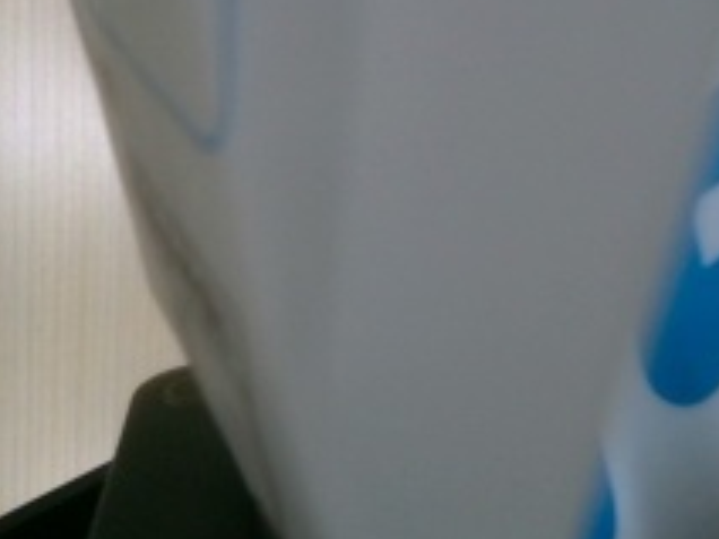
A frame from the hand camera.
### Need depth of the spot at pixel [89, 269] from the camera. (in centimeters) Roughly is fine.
It's about 31 centimeters away.

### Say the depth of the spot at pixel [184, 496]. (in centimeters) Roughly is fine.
6 centimeters from the camera.

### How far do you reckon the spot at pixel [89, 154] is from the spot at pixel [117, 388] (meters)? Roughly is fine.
About 0.12 meters apart.

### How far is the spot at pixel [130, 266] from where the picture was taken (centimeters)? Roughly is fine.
I'd say 35 centimeters.

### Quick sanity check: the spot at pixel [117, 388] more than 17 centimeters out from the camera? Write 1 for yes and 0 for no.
1

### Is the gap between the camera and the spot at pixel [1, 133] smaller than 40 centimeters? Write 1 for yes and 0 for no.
1

